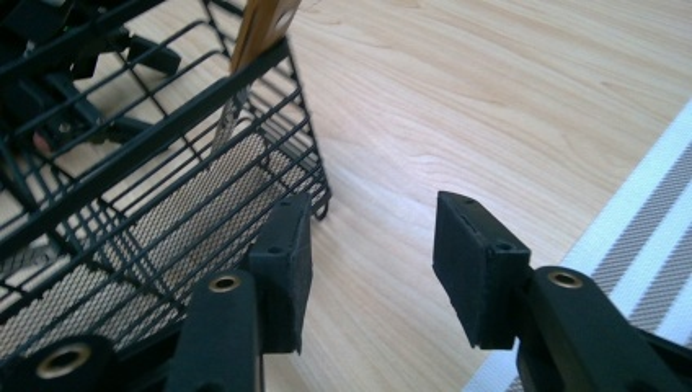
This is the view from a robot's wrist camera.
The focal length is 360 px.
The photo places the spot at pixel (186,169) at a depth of 27.0 cm.
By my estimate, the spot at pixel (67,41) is 14.0 cm from the camera.
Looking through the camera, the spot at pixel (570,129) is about 23.8 cm away.
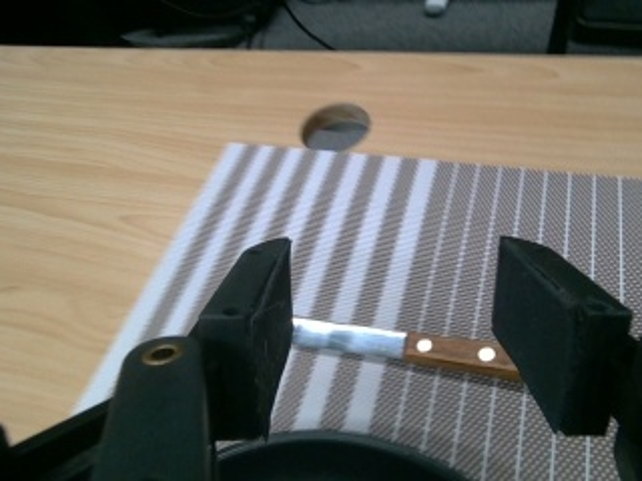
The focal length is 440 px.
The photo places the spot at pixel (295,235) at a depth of 26.0 cm.
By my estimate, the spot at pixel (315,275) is 24.1 cm from the camera.
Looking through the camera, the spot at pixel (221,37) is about 162.2 cm away.
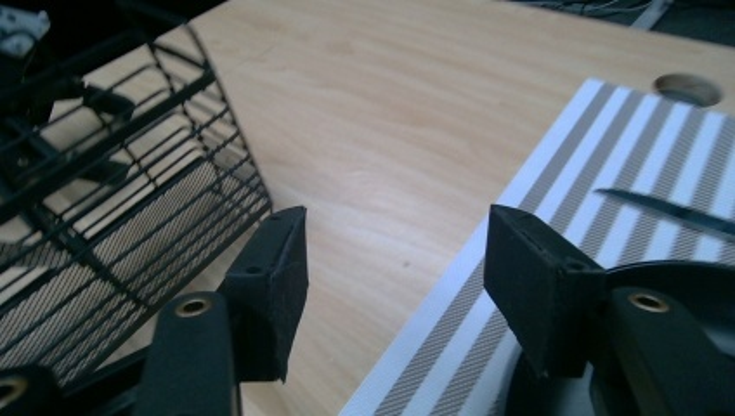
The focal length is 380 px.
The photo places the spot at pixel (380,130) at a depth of 32.9 cm.
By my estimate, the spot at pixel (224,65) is 42.5 cm from the camera.
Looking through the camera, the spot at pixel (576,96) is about 33.2 cm away.
